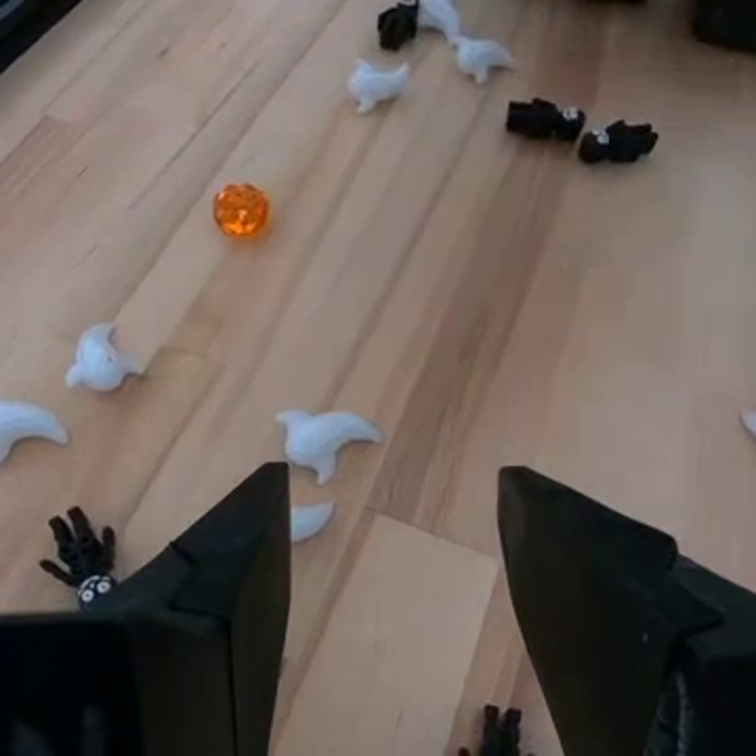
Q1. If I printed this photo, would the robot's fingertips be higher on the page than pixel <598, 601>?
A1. Yes.

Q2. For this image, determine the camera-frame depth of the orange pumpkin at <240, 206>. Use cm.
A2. 27.5

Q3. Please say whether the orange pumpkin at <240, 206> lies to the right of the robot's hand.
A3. No.

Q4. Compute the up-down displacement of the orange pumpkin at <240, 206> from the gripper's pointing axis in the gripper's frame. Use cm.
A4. 2.9 up

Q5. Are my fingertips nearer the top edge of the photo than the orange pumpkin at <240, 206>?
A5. No.

